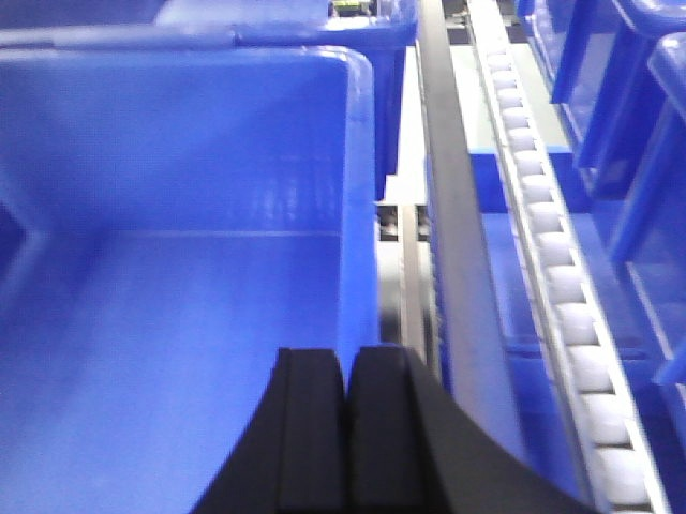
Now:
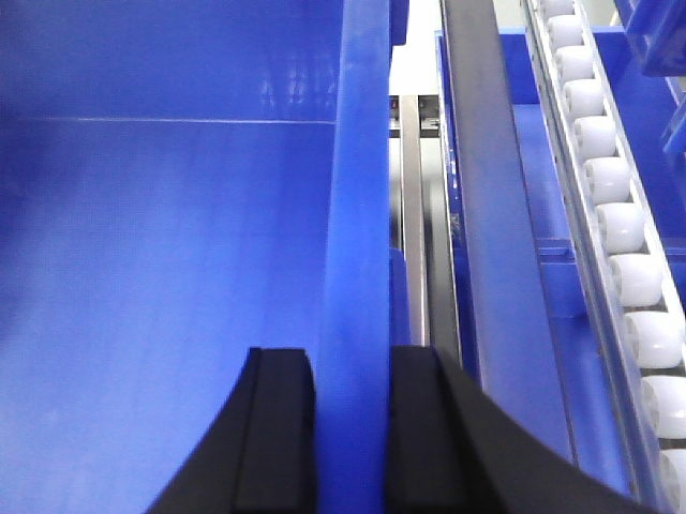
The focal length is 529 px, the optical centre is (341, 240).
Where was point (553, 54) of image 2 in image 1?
[519, 181]
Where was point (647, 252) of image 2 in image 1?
[599, 344]
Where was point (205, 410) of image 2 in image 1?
hidden
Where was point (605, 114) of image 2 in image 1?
[562, 230]
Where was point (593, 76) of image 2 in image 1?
[551, 199]
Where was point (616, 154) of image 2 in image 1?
[572, 264]
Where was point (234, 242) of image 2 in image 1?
[256, 333]
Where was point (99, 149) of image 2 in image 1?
[148, 257]
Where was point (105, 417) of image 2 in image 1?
[147, 480]
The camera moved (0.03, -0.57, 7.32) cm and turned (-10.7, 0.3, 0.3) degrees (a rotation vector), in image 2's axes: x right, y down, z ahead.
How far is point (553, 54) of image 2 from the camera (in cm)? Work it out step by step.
Match in image 1: (519, 181)
Lens distortion: small
With the camera's turn undone = (519, 181) rotated by (10.7, -0.3, -0.3) degrees = (522, 77)
Parallax in x = 522 − 553 = -31 px
Pixels from centre = 522 − 341 = 181 px
Depth = (focal length × move right − pixels from centre × move ahead) / parallax = (529 × 0.03 − 181 × 7.32) / (-31) = (15.87 − 1324.92) / (-31) = -1309.05 / (-31) = 42.2 cm
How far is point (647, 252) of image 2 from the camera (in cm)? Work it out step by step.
Match in image 1: (599, 344)
Lens distortion: small
With the camera's turn undone = (599, 344) rotated by (10.7, -0.3, -0.3) degrees = (591, 242)
Parallax in x = 591 − 647 = -56 px
Pixels from centre = 591 − 341 = 250 px
Depth = (focal length × move right − pixels from centre × move ahead) / parallax = (529 × 0.03 − 250 × 7.32) / (-56) = (15.87 − 1830) / (-56) = -1814.13 / (-56) = 32.4 cm
